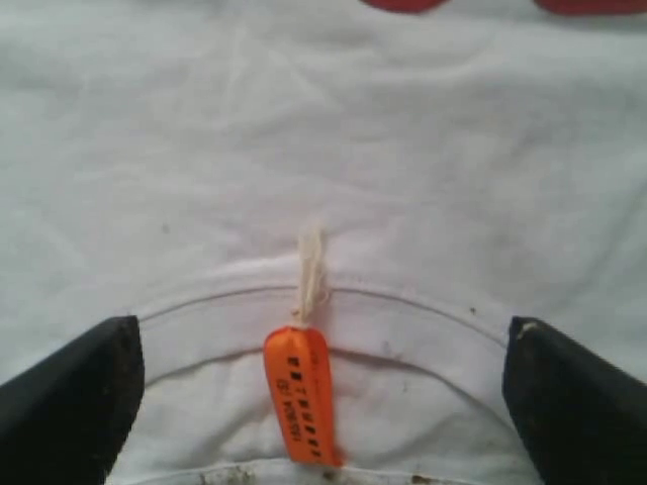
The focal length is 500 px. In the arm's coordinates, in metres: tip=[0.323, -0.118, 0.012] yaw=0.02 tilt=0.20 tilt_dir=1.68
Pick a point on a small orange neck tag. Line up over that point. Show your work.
Small orange neck tag: pixel (300, 395)
Going straight down, the gripper lands at: (329, 315)
Offset right in the picture: about -0.007 m
Offset up in the picture: about -0.016 m
Picture right, in the arm's axes = (cos(yaw), sin(yaw)) = (cos(0.02), sin(0.02)) = (1.000, 0.020)
Picture up, in the arm's axes = (-sin(yaw), cos(yaw)) = (-0.020, 1.000)
Move = offset right * picture right + offset up * picture up = -0.007 * (1.000, 0.020) + (-0.016) * (-0.020, 1.000) = (-0.007, -0.016) m
Goal = tip + move = (0.323, -0.118) + (-0.007, -0.016) = (0.316, -0.134) m
Length of the move = sqrt((-0.007)^2 + (-0.016)^2) = 0.017 m
Lined up already (within 0.02 m)? 0.017 < 0.02, so yes
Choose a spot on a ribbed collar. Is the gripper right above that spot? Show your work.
Ribbed collar: pixel (404, 338)
Going straight down, the gripper lands at: (329, 315)
Offset right in the picture: about 0.022 m
Offset up in the picture: about -0.007 m
Picture right, in the arm's axes = (cos(yaw), sin(yaw)) = (cos(0.02), sin(0.02)) = (1.000, 0.020)
Picture up, in the arm's axes = (-sin(yaw), cos(yaw)) = (-0.020, 1.000)
Move = offset right * picture right + offset up * picture up = 0.022 * (1.000, 0.020) + (-0.007) * (-0.020, 1.000) = (0.022, -0.007) m
Goal = tip + move = (0.323, -0.118) + (0.022, -0.007) = (0.345, -0.125) m
Length of the move = sqrt(0.022^2 + (-0.007)^2) = 0.023 m
Lined up (within 0.02 m)? 0.023 >= 0.02, so no
